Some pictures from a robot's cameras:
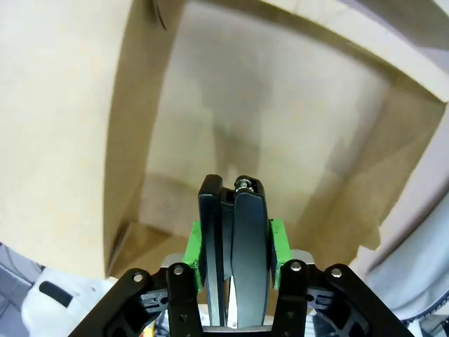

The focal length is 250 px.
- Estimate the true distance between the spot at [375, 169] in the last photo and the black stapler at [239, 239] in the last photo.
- Roughly 0.135 meters in a straight line.
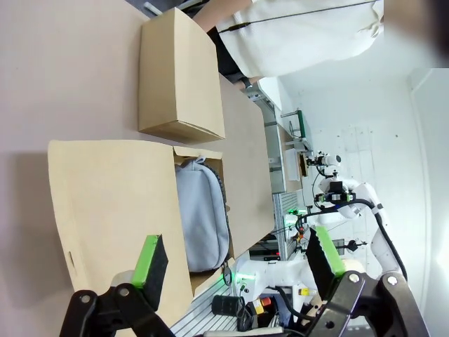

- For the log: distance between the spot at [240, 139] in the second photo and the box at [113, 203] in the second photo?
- The distance is about 0.684 meters.
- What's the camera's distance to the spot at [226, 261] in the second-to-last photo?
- It's roughly 0.137 meters from the lens.
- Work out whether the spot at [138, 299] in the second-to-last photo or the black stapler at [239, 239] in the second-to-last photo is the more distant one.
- The black stapler at [239, 239] in the second-to-last photo is farther.
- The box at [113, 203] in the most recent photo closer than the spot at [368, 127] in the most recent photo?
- Yes.
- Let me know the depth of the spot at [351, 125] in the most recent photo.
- It's 3.256 meters away.
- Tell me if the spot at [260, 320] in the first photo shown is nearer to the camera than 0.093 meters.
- No.
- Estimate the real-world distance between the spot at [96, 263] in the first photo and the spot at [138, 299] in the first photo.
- The distance is about 0.111 meters.
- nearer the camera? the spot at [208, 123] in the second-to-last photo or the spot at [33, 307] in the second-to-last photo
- It looks like the spot at [208, 123] in the second-to-last photo is nearer.
